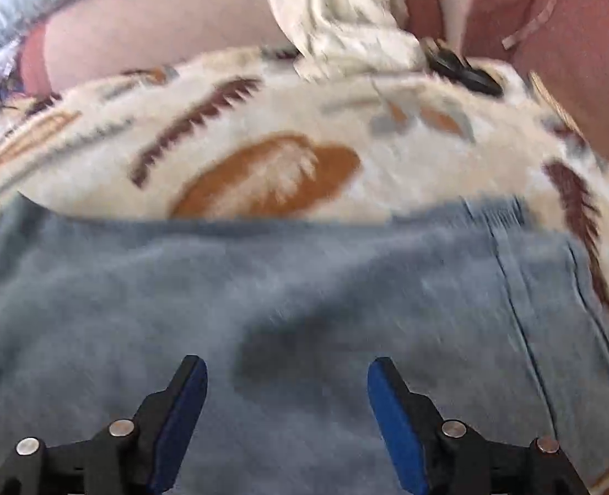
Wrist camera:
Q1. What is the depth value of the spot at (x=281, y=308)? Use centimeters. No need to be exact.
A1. Estimated at 15cm.

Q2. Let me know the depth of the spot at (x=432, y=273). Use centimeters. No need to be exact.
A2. Around 16cm.

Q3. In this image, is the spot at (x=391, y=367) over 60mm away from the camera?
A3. Yep.

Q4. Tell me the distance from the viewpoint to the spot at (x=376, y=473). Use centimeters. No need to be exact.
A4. Roughly 11cm.

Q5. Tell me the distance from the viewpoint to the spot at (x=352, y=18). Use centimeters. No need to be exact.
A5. About 42cm.

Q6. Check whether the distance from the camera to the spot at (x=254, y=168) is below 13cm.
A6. Nope.

